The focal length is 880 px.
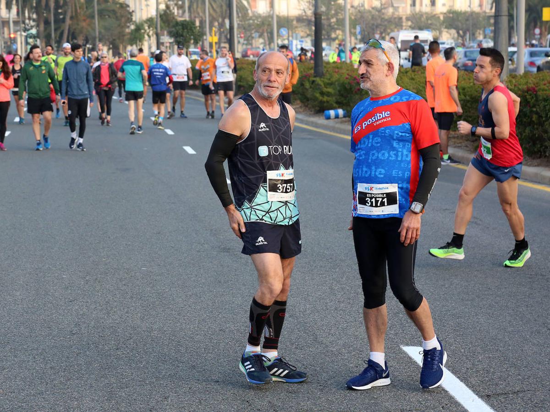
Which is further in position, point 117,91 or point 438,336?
point 117,91

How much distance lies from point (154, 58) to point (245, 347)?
17865mm

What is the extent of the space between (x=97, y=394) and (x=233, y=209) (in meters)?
1.20

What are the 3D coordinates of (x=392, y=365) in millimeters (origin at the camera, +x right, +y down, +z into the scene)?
(667, 909, 4993)

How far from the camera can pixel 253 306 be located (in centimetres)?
473

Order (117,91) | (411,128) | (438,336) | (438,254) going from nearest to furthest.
1. (411,128)
2. (438,336)
3. (438,254)
4. (117,91)

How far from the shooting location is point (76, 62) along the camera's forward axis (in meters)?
16.5

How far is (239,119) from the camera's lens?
14.9 ft

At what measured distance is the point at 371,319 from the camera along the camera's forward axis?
4711 millimetres

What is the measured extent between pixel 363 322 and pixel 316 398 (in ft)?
4.70

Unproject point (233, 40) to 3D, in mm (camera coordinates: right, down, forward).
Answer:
(-1675, -6784, 35895)

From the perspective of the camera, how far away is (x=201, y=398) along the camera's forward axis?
4.53 meters

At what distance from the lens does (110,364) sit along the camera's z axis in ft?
16.6

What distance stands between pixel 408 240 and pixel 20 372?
229 centimetres

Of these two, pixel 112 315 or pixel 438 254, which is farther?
pixel 438 254

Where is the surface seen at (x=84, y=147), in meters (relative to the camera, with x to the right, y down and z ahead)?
(-3.75, -1.15, 17.24)

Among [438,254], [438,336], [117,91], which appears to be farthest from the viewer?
[117,91]

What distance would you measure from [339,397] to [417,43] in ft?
103

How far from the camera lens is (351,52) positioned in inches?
1865

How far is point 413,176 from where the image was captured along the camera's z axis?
4.55m

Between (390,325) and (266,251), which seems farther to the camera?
(390,325)

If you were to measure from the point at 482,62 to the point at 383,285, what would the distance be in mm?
3193

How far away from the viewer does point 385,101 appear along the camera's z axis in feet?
14.9
